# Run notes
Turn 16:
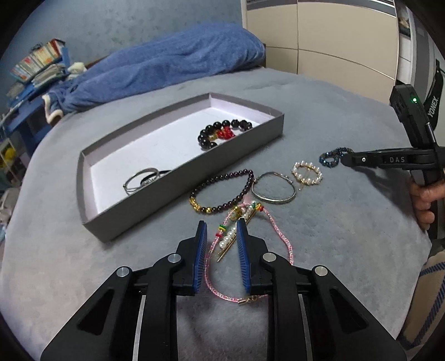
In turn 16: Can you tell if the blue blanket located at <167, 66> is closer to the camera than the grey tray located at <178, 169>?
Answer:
no
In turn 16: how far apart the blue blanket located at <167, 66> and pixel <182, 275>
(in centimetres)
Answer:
101.2 cm
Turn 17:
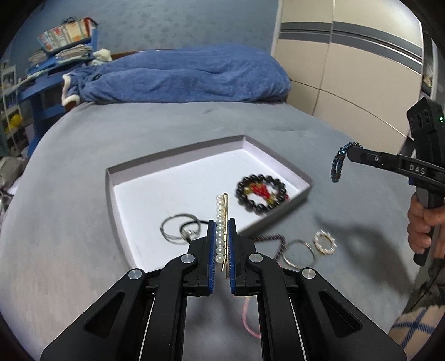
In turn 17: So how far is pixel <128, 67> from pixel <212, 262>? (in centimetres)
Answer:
125.0 cm
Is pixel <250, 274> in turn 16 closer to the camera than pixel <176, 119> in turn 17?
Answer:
yes
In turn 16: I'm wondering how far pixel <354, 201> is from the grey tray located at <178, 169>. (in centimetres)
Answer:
19.2 cm
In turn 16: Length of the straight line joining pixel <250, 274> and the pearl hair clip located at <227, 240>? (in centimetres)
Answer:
6.8 cm
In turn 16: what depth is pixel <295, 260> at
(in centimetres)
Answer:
11.7 cm
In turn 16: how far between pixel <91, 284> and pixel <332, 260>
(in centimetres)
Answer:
21.6 cm
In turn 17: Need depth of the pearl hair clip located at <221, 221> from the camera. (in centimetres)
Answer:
12.2 cm
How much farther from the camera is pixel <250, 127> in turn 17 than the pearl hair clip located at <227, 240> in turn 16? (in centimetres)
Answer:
40.8 cm
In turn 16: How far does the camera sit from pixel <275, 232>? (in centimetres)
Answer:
13.9 cm
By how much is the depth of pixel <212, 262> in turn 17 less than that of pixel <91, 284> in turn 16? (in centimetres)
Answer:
2.4 cm
